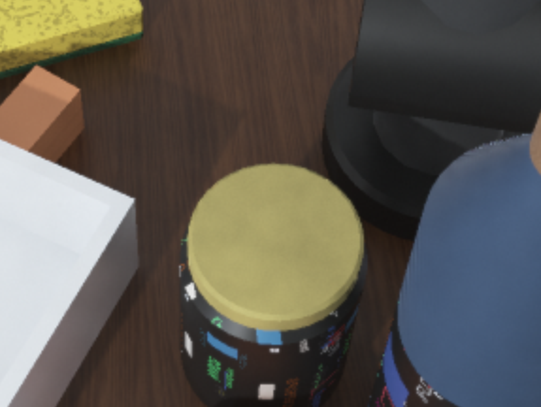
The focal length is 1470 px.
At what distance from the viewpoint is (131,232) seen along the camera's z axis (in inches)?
29.93

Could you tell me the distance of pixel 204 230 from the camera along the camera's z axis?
0.669 meters

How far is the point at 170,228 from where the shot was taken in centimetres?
81.7

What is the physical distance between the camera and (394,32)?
27.53 inches

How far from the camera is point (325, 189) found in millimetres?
683

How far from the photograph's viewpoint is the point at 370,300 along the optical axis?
0.802 m

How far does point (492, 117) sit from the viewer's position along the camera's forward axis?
725 mm

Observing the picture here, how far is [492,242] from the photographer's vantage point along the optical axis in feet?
1.729

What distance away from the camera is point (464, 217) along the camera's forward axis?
538mm
